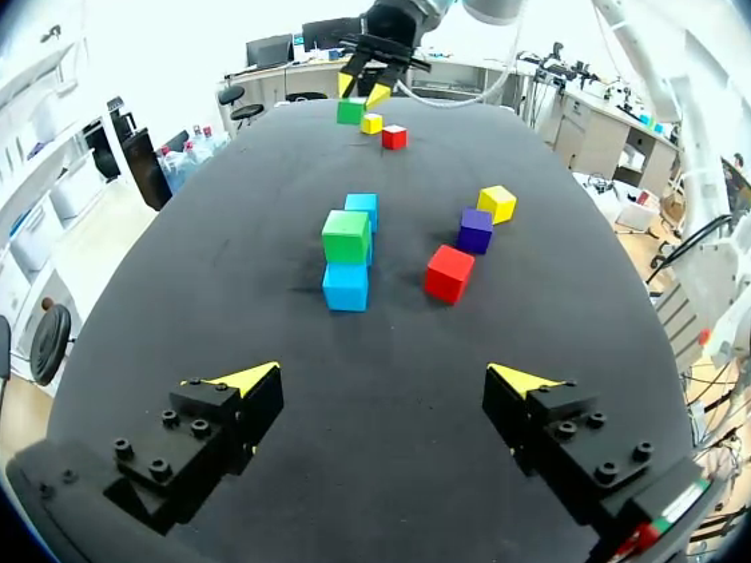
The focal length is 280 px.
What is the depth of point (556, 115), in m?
1.681
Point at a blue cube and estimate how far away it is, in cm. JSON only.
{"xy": [346, 280], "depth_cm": 20.5}
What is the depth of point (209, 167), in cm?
43.0
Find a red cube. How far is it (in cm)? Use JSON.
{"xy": [451, 266], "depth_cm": 21.4}
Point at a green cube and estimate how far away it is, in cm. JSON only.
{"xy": [346, 233], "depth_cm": 19.7}
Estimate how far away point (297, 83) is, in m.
2.567
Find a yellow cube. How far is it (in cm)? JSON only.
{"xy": [495, 199], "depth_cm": 27.8}
